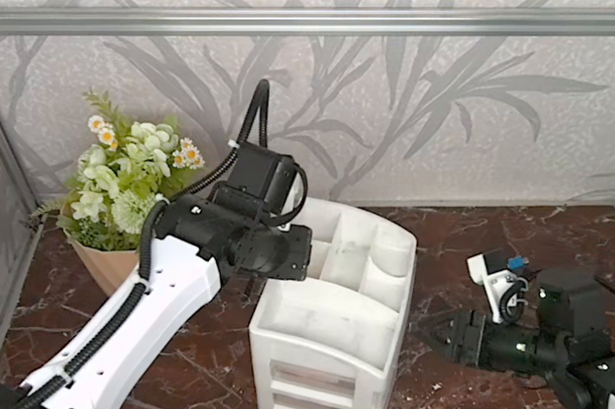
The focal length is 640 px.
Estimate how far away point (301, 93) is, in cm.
108.6
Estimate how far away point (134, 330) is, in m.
0.51
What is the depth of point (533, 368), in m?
0.72
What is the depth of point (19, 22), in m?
0.95
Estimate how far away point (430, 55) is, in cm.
103.7
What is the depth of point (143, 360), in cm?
52.3
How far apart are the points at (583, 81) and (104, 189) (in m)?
0.80
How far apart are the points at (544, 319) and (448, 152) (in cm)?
56.9
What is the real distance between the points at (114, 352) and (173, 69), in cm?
68.3
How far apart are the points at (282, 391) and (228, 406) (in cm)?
16.3
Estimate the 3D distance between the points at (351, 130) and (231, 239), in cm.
62.8
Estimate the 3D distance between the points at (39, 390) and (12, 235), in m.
0.84
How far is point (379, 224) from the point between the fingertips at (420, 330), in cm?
15.5
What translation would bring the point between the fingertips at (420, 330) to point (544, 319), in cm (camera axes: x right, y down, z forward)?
11.0, -2.6, -13.7
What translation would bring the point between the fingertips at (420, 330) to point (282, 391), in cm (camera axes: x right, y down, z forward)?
-18.0, 8.2, 1.3
